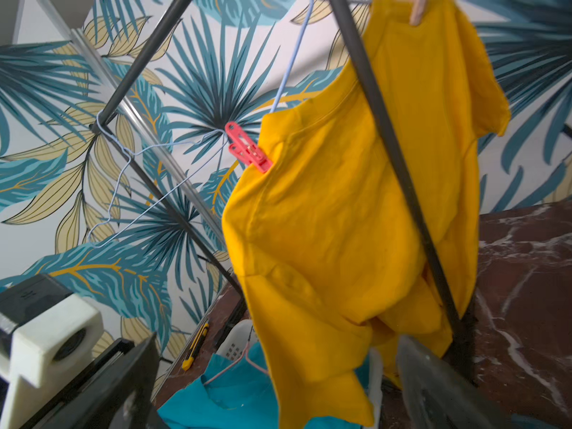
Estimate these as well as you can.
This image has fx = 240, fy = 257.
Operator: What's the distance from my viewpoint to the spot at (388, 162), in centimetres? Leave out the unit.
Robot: 29.1
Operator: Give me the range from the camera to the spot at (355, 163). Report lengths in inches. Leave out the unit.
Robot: 10.2
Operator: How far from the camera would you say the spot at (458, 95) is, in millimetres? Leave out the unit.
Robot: 320
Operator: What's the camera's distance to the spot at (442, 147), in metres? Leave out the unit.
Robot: 0.323
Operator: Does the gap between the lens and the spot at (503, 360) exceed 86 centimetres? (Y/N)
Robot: N.
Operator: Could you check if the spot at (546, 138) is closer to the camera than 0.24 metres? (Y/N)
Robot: N.
